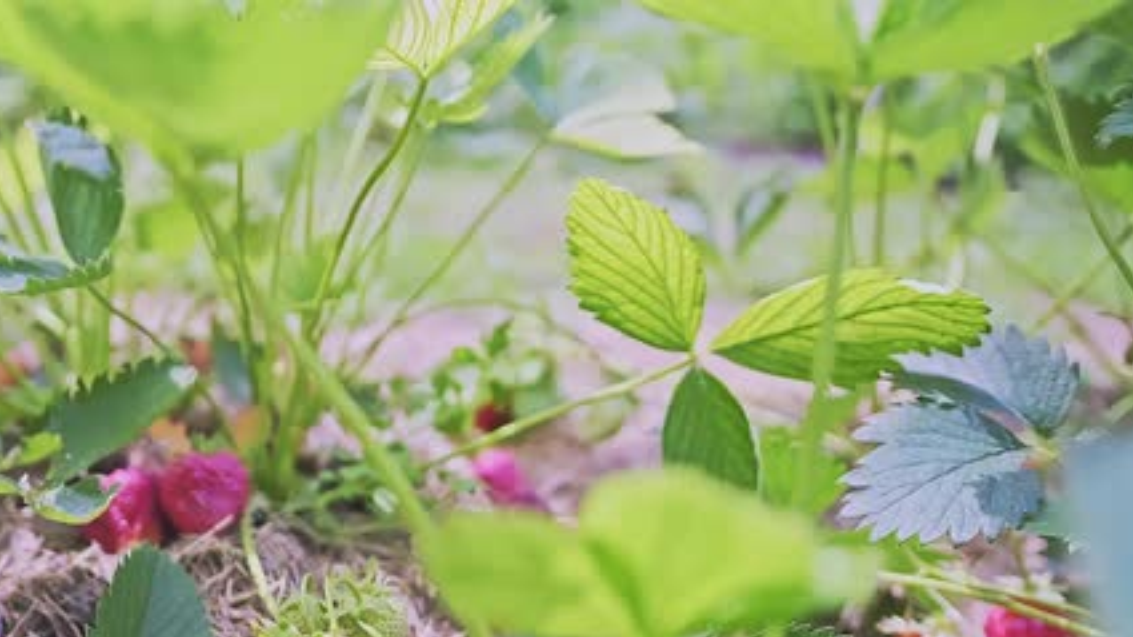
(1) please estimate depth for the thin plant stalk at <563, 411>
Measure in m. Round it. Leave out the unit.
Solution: 0.66
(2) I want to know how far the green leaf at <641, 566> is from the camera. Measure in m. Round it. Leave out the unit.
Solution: 0.40
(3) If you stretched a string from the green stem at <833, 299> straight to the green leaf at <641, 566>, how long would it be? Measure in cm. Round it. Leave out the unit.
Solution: 9
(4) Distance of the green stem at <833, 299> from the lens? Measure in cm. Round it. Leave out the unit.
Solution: 45
